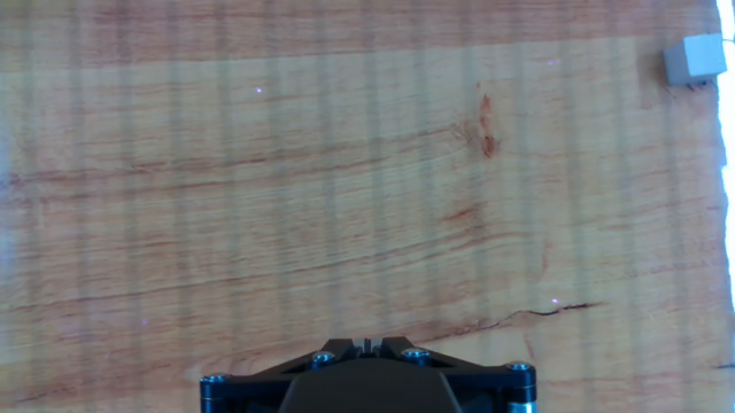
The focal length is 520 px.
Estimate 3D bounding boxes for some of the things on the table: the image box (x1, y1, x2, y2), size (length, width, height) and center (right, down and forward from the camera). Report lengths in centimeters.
- white cube: [664, 34, 727, 86]; [3.5, 3.5, 3.1]; [25.6, -11.3, 41.0] cm

